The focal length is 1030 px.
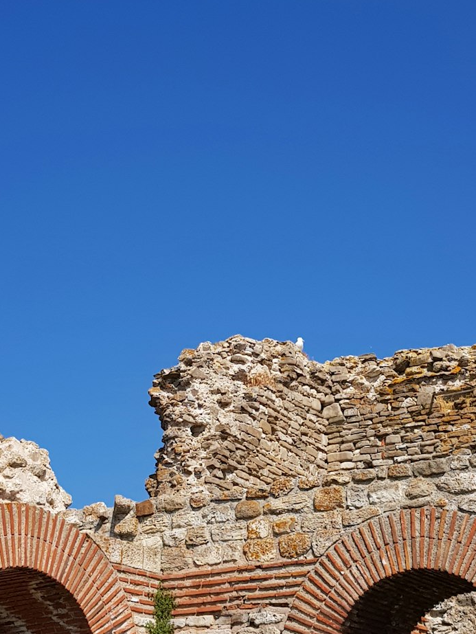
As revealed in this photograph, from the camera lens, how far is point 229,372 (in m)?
12.7

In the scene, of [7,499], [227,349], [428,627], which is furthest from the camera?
[227,349]

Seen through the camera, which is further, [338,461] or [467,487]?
[338,461]

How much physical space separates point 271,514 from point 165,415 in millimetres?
3864

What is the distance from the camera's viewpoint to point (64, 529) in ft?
25.2

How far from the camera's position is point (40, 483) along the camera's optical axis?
9.33 metres

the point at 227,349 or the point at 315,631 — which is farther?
the point at 227,349

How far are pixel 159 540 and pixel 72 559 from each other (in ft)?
3.67

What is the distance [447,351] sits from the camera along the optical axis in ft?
47.6

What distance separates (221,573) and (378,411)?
6601 millimetres

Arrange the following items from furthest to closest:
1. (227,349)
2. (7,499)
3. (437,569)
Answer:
(227,349), (7,499), (437,569)

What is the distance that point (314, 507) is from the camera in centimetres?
804

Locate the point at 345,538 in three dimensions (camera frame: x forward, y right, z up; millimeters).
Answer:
(7693, 807, -1656)

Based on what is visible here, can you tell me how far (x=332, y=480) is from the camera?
8001 millimetres

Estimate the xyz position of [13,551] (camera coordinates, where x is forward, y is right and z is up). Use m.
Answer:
(7.26, -1.59, -1.66)

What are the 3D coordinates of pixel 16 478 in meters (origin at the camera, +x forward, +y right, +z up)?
(9.10, -1.96, -1.43)

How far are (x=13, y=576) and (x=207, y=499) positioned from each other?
5.80 ft

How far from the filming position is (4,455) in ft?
29.9

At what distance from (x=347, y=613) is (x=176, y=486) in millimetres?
3826

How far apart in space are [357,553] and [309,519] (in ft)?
1.78

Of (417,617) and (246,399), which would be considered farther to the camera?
(246,399)

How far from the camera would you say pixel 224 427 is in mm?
11685

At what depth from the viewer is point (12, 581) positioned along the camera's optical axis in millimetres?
7687
